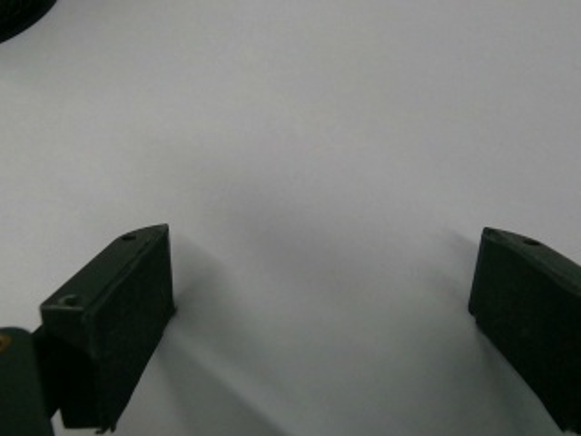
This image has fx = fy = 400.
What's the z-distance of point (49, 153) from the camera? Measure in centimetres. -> roughly 12.4 centimetres
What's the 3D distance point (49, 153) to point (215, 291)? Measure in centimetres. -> roughly 7.3 centimetres
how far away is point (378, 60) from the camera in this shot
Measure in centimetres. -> roughly 14.7 centimetres
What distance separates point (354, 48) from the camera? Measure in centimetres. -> roughly 15.0 centimetres
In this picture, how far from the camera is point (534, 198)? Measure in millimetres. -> roughly 121 millimetres
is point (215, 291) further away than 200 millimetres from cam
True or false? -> false
